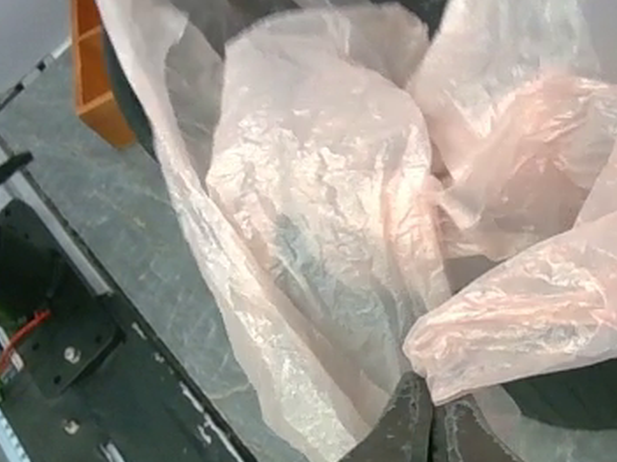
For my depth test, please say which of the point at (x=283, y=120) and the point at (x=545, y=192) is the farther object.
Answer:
the point at (x=283, y=120)
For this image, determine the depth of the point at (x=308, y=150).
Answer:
roughly 15.9 centimeters
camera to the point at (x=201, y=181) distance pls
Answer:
roughly 17.5 centimeters
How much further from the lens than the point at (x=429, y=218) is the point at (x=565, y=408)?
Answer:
roughly 22.1 centimeters
